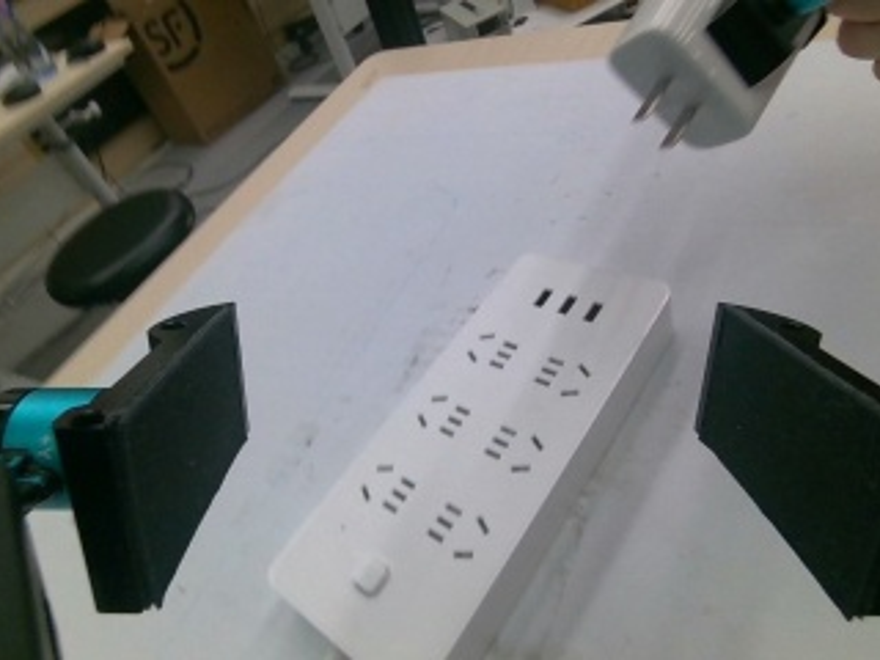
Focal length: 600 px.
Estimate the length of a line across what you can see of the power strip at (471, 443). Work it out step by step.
Real size ≈ 8.9 cm
Opposite edges: (411, 396), (565, 517)
Apparent size = √((565 − 411)² + (517 − 396)²) = 196 px
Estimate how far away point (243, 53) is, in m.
2.796
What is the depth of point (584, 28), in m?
0.587
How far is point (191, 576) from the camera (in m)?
0.298
